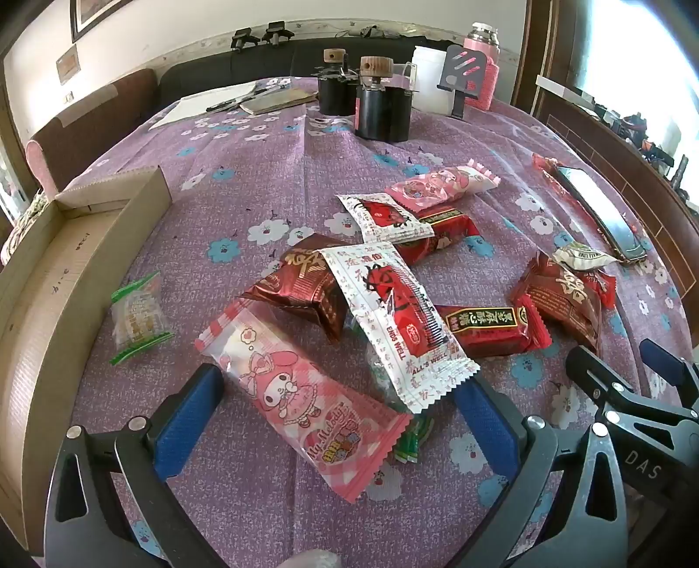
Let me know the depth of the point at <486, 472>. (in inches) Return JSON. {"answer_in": 3}
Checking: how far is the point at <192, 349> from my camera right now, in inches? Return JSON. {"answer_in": 5}
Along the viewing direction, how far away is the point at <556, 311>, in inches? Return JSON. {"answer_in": 4}
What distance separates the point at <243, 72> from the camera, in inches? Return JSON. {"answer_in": 39}
